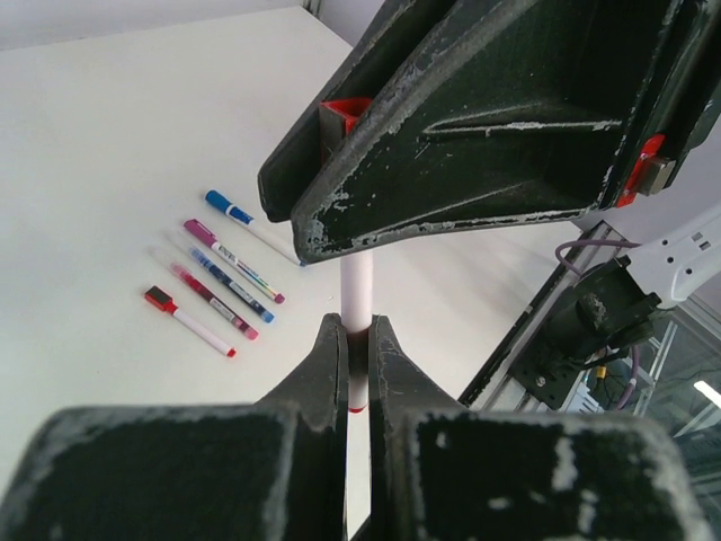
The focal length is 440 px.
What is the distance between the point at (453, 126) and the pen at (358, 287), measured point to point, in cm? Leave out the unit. 4.8
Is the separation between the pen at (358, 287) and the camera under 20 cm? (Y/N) Y.
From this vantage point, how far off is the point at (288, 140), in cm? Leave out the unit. 9.8
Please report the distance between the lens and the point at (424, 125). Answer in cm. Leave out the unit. 8.6
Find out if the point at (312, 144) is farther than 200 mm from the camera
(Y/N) N.
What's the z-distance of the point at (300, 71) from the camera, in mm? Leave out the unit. 737
